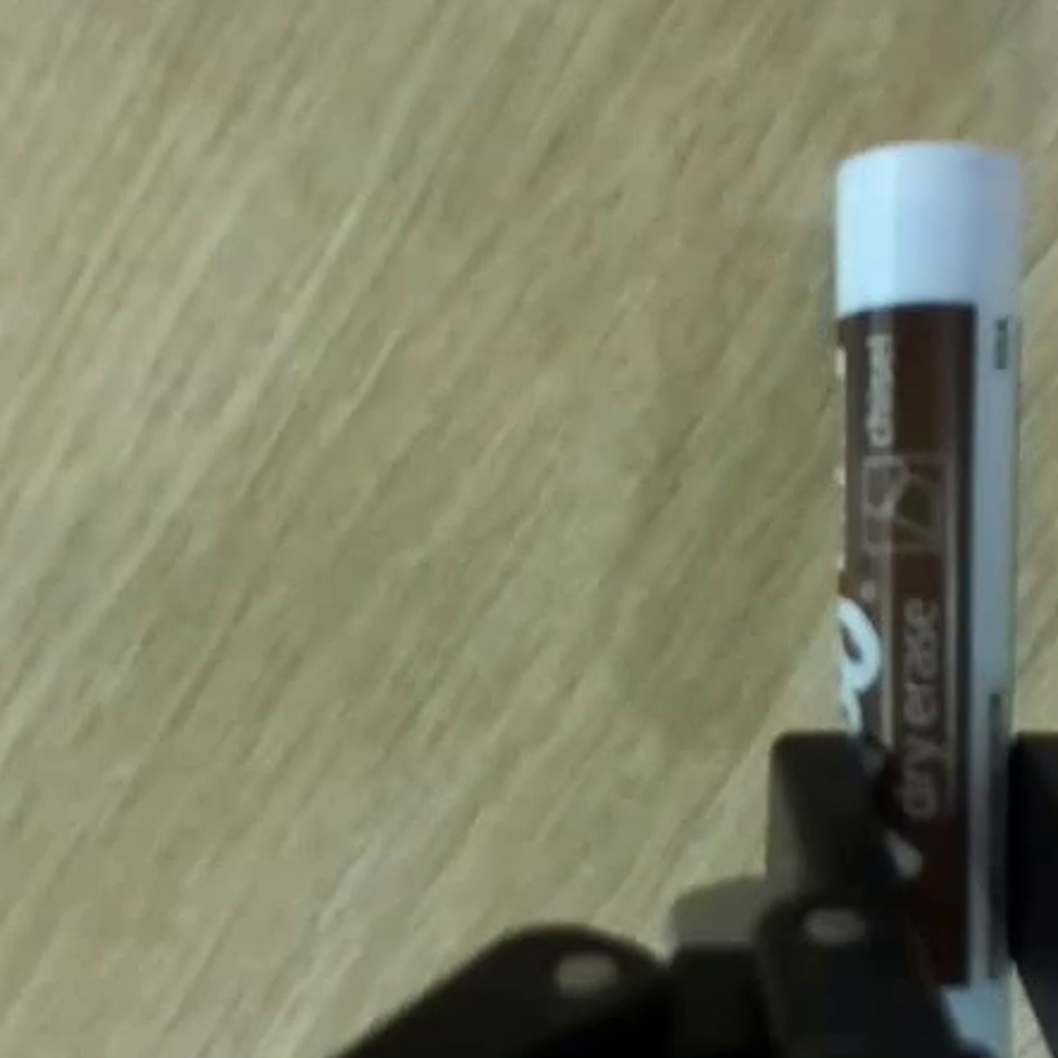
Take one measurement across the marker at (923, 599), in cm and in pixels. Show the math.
Real span ≈ 1.6 cm
Endpoints: (842, 599), (1013, 599)
Span in pixels = 1013 - 842 = 171 px
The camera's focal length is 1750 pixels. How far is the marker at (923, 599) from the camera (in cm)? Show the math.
Depth = focal length * real span / span in pixels = 1750 * 1.6 / 171 = 16.4 cm
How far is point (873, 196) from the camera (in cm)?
15.9
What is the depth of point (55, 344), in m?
0.186
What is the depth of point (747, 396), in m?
0.183
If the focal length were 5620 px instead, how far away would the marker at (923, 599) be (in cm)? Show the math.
Depth = focal length * real span / span in pixels = 5620 * 1.6 / 171 = 52.6 cm
